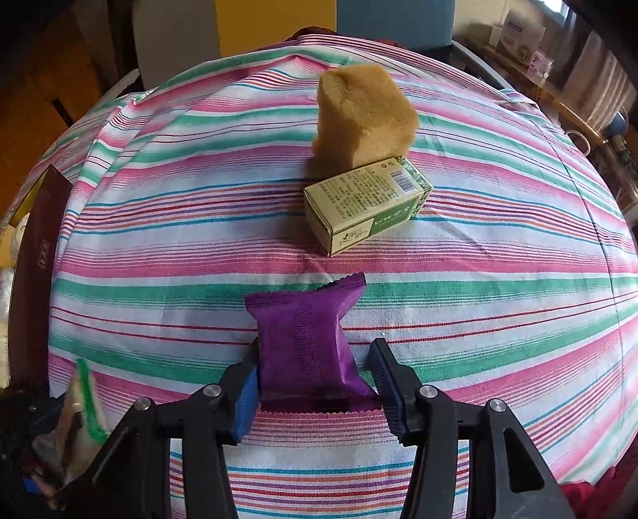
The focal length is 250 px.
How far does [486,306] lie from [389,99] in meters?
0.131

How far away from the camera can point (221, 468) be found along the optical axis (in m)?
0.046

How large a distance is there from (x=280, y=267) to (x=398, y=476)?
0.134 meters

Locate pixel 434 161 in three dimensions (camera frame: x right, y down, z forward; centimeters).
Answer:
(9.6, -9.7, 16.9)

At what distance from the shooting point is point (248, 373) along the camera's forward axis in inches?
3.45

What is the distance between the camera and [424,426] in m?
0.063

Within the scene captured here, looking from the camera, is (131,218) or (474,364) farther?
(131,218)

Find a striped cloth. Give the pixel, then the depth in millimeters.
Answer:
(160,247), 142 millimeters

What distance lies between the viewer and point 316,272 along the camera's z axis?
5.33 inches

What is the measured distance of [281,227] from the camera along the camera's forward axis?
145mm

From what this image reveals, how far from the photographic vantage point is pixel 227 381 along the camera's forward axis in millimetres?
82

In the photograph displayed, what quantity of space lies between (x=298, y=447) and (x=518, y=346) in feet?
0.479

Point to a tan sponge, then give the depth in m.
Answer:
[365, 115], 0.095 m

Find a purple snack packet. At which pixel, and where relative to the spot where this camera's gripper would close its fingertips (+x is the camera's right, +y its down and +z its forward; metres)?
(307,335), offset (-0.005, -0.014, -0.036)

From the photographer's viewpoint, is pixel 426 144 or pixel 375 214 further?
pixel 426 144

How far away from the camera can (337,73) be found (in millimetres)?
99

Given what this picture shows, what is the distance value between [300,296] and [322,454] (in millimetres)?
80

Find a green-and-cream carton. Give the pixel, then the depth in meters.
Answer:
(367,201), 0.117 meters

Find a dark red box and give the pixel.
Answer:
[38, 275]

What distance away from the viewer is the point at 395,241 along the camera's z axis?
0.470 ft

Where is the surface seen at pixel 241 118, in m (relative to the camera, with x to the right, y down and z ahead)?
(-0.073, -0.153, 0.190)
